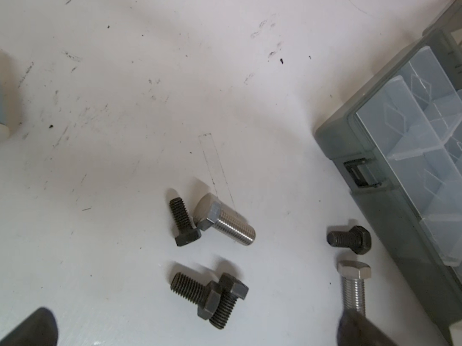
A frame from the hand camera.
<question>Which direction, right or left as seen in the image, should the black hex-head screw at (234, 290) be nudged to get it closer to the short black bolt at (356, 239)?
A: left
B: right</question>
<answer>B: right</answer>
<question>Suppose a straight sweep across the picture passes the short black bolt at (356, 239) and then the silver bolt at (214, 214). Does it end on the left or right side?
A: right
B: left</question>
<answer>B: left</answer>
